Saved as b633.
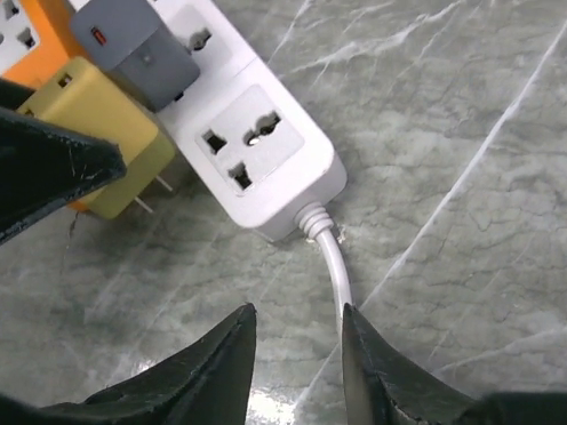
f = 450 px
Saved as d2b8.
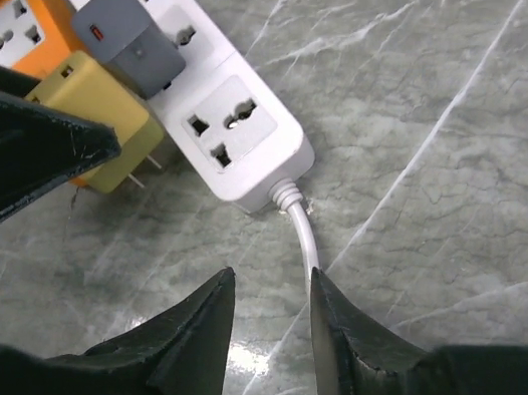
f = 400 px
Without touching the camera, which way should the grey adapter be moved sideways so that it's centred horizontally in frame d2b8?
Right
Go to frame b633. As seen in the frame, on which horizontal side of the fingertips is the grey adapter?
Left
